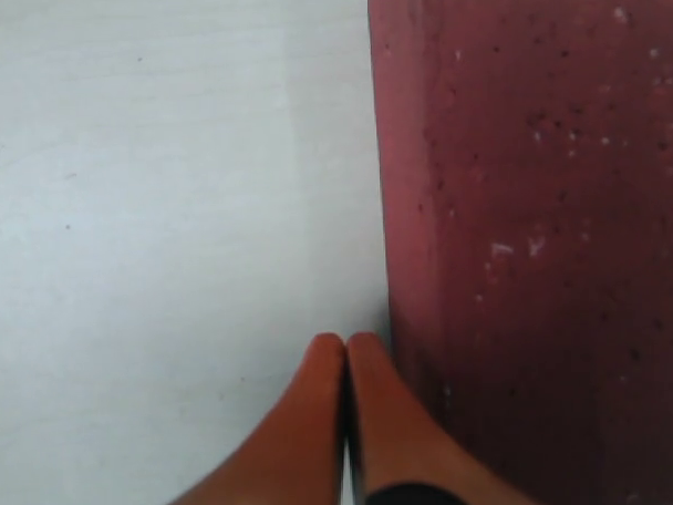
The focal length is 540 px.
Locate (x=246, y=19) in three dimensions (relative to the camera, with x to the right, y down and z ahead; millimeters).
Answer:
(-23, -59, 136)

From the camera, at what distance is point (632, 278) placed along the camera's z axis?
10.1 cm

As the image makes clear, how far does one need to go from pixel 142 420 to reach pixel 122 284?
36 millimetres

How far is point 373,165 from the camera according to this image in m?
0.145

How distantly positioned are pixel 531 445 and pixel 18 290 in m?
0.122

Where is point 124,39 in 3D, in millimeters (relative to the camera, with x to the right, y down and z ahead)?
(-52, -52, 133)

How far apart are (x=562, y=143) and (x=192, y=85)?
89mm

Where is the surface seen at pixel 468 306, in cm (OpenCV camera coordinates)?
(2.4, 1.0, 9.9)

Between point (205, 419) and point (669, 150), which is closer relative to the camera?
point (669, 150)

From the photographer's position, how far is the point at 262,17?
0.137m

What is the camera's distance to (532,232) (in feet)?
0.324

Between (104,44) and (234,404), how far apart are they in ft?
0.318

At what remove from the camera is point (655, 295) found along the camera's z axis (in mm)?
101

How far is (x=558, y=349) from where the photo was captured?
0.329ft

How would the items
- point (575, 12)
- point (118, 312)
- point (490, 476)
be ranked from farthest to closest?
point (118, 312) > point (575, 12) > point (490, 476)

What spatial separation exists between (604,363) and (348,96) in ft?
0.285

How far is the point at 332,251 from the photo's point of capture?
147 mm

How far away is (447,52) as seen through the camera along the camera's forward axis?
0.312 ft

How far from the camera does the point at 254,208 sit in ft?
0.467

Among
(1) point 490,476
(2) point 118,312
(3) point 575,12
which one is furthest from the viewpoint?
(2) point 118,312

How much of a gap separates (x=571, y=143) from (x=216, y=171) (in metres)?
0.084

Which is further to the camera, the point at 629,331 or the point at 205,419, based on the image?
the point at 205,419

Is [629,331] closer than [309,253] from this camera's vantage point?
Yes
